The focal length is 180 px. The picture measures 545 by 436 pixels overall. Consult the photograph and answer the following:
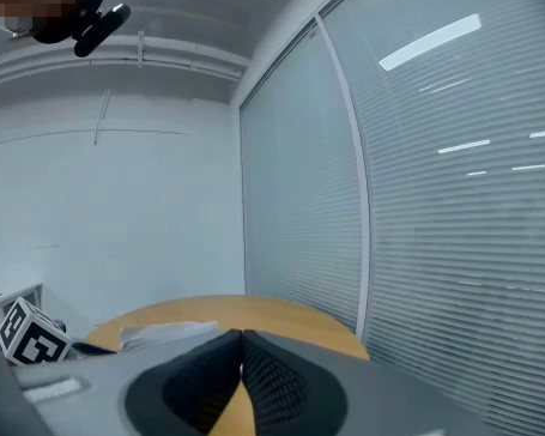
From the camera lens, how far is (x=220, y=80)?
6.712 ft

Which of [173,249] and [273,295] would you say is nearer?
[273,295]

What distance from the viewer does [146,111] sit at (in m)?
1.500

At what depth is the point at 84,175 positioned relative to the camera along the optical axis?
110.6cm

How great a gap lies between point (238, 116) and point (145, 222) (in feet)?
4.571

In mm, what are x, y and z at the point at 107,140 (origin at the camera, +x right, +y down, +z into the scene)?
(-1522, -805, 1252)

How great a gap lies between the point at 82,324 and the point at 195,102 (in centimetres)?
260.2

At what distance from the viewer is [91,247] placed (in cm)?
108.1

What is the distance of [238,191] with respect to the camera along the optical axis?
1674 mm

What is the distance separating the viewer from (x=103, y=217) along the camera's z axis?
1.175m

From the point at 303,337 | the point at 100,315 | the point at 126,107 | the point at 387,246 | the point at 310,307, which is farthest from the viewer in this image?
the point at 126,107

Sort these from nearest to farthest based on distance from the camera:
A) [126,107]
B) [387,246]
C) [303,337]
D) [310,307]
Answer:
[303,337], [387,246], [310,307], [126,107]

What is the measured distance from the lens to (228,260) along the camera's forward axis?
163.8 cm

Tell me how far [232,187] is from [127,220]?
3.420 ft

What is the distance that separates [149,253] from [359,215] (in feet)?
5.285

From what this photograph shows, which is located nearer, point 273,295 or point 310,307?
point 310,307

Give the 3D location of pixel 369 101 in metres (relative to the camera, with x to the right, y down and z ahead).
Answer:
(0.414, -0.491, 0.678)

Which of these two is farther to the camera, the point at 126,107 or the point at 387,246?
the point at 126,107

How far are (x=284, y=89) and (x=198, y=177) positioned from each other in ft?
3.632

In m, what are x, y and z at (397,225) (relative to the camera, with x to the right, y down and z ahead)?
(0.445, 0.017, 0.599)

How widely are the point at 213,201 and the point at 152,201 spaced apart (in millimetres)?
589

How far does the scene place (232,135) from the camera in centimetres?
185.1

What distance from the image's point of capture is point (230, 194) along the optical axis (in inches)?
69.66
